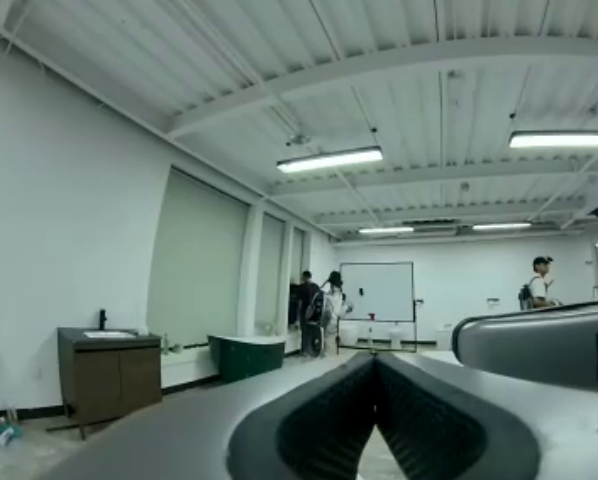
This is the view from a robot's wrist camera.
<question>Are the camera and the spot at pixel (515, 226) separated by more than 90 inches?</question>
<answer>yes</answer>
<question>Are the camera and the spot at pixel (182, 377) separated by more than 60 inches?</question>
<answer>yes</answer>
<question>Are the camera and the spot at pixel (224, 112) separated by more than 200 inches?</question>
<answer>no</answer>
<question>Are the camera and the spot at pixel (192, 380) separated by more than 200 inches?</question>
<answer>no</answer>
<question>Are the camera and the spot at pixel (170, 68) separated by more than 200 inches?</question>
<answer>no</answer>
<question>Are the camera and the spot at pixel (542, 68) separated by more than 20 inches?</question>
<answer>yes</answer>
